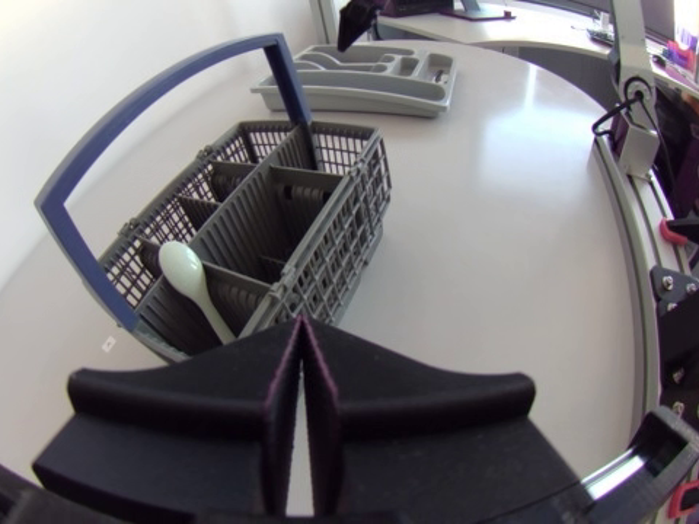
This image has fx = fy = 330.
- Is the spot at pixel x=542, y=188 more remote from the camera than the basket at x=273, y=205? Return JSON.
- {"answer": true}
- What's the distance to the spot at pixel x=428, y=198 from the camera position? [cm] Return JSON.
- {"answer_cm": 36.7}
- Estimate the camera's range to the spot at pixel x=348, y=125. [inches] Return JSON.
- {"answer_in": 10.1}
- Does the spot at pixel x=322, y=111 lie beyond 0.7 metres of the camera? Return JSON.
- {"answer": false}
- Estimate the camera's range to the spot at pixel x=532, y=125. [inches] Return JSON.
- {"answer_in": 17.7}
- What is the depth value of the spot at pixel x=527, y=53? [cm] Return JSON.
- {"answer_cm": 95.1}
